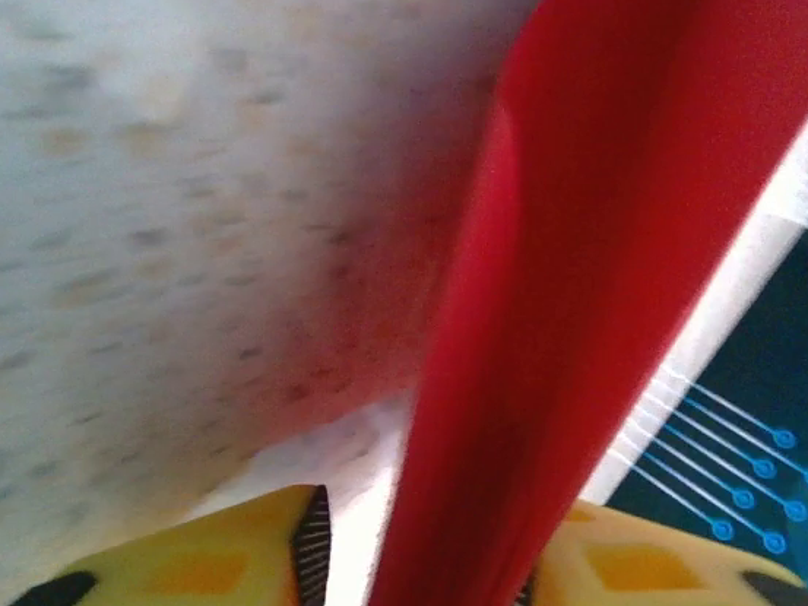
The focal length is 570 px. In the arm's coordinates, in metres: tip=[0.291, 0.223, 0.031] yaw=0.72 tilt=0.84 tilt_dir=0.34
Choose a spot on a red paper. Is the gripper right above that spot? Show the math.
Red paper: pixel (579, 281)
Spot straight below the gripper: (333, 441)
Offset right in the image ≈ 0.029 m
Offset up in the image ≈ 0.036 m
Image right, in the arm's axes = (cos(yaw), sin(yaw)) = (cos(0.72), sin(0.72)) = (0.752, 0.659)
Image up, in the arm's axes = (-sin(yaw), cos(yaw)) = (-0.659, 0.752)
Move = offset right × image right + offset up × image up = 0.029 × (0.752, 0.659) + 0.036 × (-0.659, 0.752) = (-0.002, 0.046) m
Target = tip + move = (0.291, 0.223) + (-0.002, 0.046) = (0.289, 0.269) m
Length of the move = √((-0.002)² + 0.046²) = 0.046 m
Lined up (within 0.02 m)? 0.046 ≥ 0.02, so no
